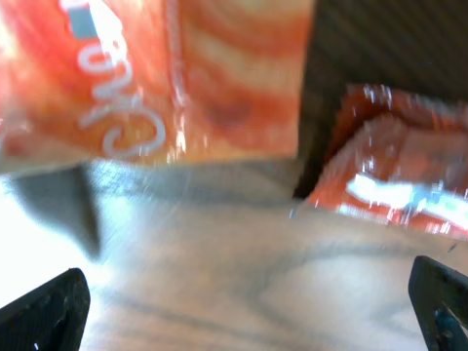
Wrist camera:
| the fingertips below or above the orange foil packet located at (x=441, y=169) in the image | below |
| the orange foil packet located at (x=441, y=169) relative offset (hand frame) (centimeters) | right 6, up 3, forward 1 |
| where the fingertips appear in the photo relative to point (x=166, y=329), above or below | above |
